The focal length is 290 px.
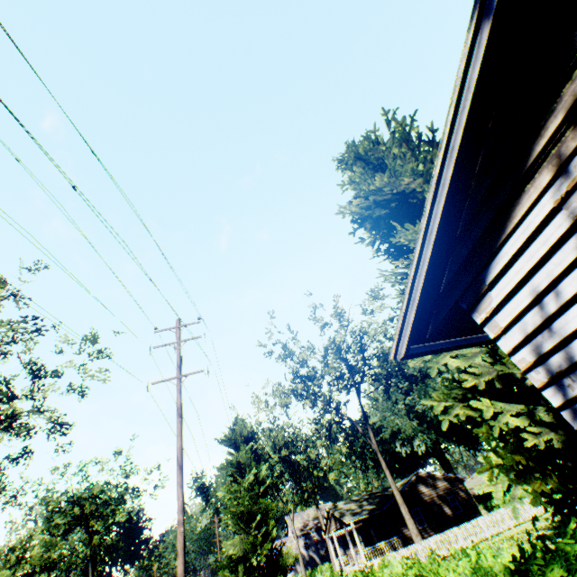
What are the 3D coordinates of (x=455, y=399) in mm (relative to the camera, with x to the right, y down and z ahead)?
(5851, 3896, 10094)

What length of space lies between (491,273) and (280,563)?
30885 mm

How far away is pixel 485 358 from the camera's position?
28.0 feet

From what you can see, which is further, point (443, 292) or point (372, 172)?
point (372, 172)

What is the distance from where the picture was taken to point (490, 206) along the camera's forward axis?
3637 millimetres

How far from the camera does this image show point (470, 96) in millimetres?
3232

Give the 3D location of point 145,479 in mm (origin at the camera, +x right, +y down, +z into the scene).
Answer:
(-22227, 29660, 44875)

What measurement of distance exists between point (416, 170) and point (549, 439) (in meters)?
10.3

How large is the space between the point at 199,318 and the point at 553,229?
1262 centimetres

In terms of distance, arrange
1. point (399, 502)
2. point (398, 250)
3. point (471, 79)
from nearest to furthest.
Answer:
1. point (471, 79)
2. point (398, 250)
3. point (399, 502)

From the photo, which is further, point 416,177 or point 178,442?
point 416,177

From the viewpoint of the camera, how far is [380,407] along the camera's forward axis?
148 ft

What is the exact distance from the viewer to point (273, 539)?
2525 centimetres

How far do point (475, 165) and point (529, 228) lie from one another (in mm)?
1100

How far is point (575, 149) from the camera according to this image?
9.18 ft

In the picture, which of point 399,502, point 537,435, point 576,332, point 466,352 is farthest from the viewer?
point 399,502

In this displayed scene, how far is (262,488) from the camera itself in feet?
89.6

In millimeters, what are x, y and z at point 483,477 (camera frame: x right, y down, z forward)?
(5613, 5432, 8297)

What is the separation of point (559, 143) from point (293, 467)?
60.1m

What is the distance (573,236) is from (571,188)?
18.6 inches

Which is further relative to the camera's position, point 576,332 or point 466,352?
point 466,352

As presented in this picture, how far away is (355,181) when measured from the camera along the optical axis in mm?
15875

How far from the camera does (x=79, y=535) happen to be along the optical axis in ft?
239
